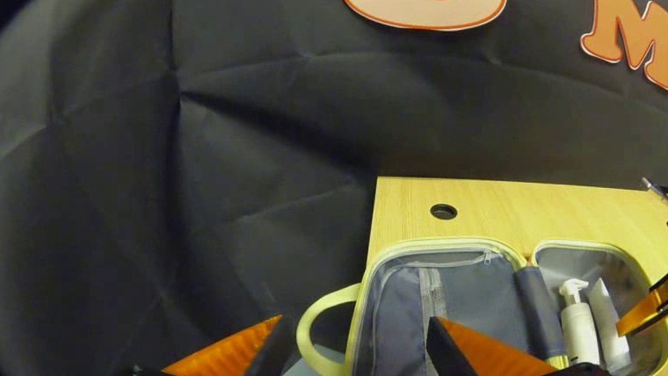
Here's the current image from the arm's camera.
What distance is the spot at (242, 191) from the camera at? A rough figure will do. 0.64 m
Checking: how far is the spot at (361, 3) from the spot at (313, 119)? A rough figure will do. 0.30 m
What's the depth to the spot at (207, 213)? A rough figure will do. 0.63 m
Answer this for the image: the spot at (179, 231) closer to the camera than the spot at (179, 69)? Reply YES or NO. NO
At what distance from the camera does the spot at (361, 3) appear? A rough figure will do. 0.40 m
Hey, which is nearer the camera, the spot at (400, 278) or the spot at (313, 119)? the spot at (400, 278)
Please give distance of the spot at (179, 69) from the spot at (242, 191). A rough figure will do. 0.35 m
